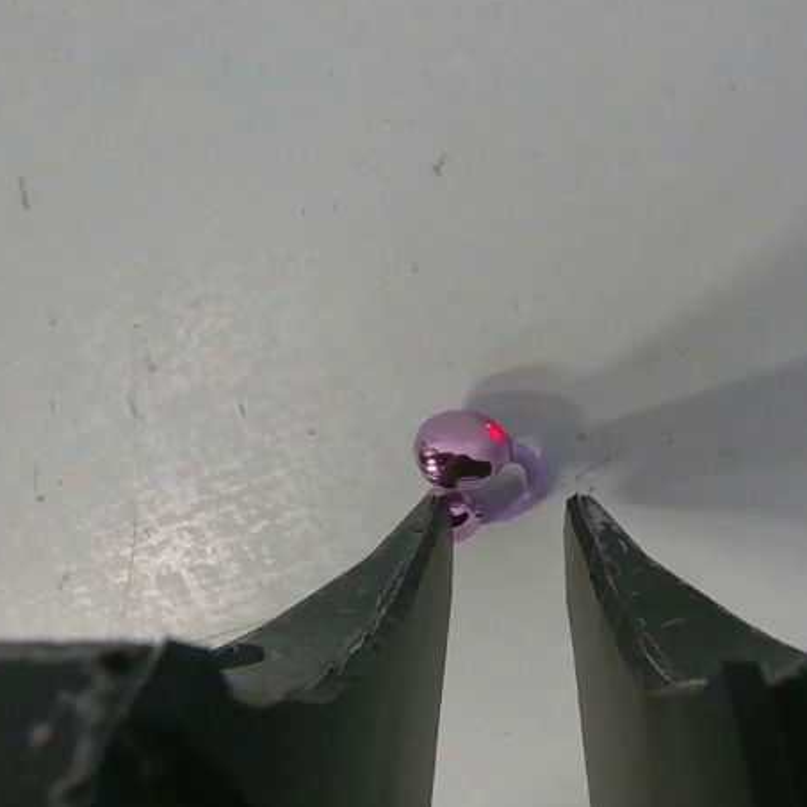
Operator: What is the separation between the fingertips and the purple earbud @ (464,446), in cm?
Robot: 1.6 cm
